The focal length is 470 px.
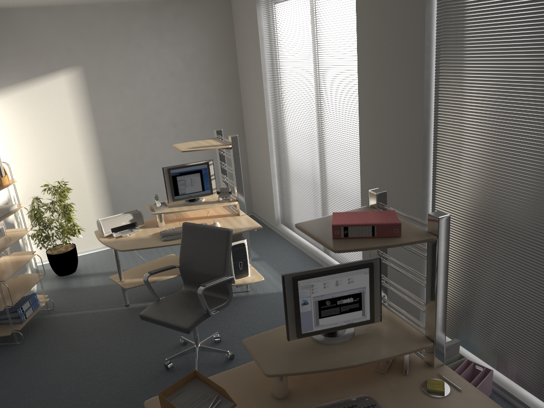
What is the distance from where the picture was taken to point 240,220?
473 cm

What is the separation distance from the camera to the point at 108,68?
570 cm

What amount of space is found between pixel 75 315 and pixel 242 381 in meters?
2.87

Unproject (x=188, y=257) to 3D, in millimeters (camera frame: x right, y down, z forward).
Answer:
(-679, 436, 3846)

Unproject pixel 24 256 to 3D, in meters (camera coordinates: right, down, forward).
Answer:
(-2.40, 0.51, 4.58)

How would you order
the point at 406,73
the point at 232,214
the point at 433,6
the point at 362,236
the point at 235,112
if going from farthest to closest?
the point at 235,112
the point at 232,214
the point at 406,73
the point at 433,6
the point at 362,236

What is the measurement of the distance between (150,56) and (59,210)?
2.18 meters

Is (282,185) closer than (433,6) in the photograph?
No

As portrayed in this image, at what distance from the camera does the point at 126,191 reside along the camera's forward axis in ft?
20.3

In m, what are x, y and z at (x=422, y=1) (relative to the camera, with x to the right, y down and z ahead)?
(1.00, -1.34, 3.12)

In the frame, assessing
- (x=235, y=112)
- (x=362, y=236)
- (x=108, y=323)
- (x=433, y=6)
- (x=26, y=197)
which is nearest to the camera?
(x=362, y=236)

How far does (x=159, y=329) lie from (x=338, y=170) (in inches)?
89.7

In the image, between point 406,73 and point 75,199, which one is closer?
point 406,73

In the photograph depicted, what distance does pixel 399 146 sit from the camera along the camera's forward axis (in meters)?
3.64

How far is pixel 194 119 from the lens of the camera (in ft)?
20.7

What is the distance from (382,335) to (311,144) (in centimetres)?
297

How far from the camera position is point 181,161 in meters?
6.38

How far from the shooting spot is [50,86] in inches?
216

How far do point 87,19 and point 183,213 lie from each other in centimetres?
257

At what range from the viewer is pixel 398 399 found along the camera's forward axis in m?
2.25

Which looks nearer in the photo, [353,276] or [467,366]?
[353,276]

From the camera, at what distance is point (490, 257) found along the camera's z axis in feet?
10.3

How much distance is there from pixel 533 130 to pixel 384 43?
136cm
